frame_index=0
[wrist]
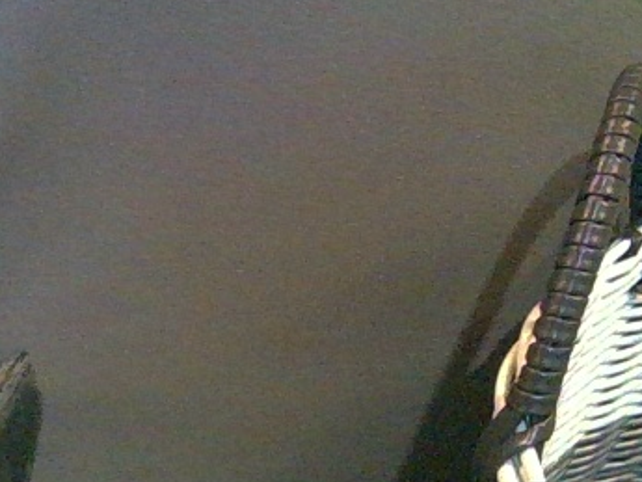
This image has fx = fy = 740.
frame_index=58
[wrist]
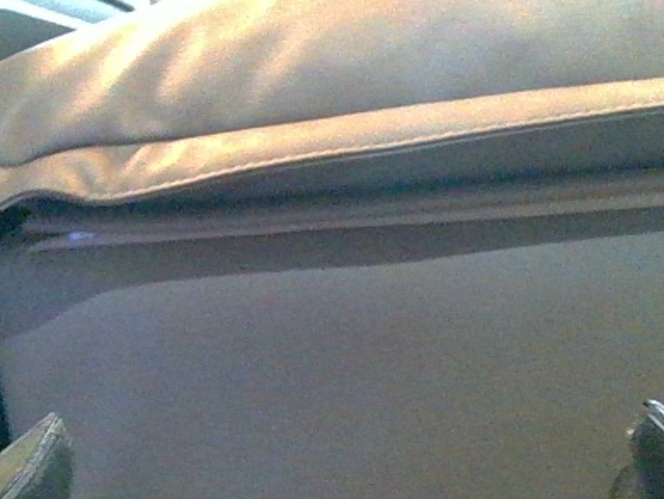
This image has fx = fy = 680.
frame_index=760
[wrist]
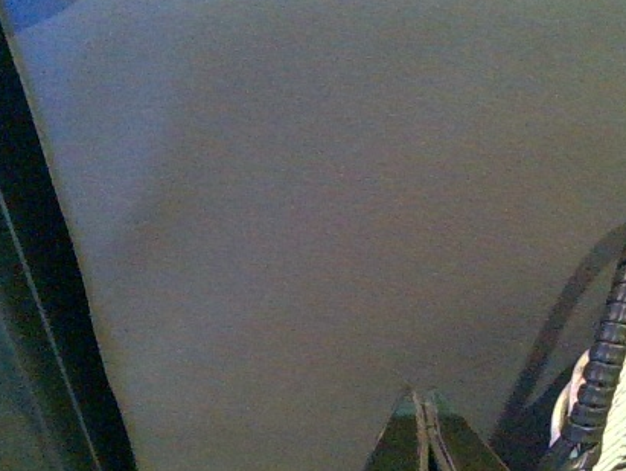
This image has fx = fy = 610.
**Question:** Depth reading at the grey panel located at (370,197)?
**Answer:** Maybe 28.8 centimetres.

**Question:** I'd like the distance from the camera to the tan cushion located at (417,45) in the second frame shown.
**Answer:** Maybe 26.5 centimetres.

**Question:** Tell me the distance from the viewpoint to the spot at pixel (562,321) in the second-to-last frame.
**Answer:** 29.2 centimetres.

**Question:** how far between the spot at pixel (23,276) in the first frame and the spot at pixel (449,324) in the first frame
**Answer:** Somewhere around 19.7 centimetres.

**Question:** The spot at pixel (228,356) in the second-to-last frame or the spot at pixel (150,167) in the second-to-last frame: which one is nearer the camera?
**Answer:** Going with the spot at pixel (150,167) in the second-to-last frame.

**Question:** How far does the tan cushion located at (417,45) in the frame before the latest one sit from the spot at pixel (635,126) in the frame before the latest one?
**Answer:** Just about 8.5 centimetres.

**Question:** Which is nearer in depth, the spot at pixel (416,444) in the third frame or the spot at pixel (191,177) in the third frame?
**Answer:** It's the spot at pixel (416,444) in the third frame.

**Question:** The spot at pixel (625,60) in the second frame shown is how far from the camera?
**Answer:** The camera is 26.0 centimetres from the spot at pixel (625,60) in the second frame shown.

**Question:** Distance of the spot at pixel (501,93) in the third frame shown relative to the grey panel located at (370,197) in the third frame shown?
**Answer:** Around 7.5 centimetres, point to point.

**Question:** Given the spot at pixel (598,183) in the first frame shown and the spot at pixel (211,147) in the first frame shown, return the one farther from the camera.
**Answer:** The spot at pixel (211,147) in the first frame shown, by depth.

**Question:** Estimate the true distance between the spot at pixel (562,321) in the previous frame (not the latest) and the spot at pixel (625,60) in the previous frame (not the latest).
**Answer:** Straight line: 10.6 centimetres.

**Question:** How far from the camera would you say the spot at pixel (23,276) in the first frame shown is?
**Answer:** 32.6 centimetres from the camera.

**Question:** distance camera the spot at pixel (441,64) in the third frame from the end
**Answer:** That's 28.0 centimetres.

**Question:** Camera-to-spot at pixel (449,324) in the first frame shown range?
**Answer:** Roughly 35.4 centimetres.

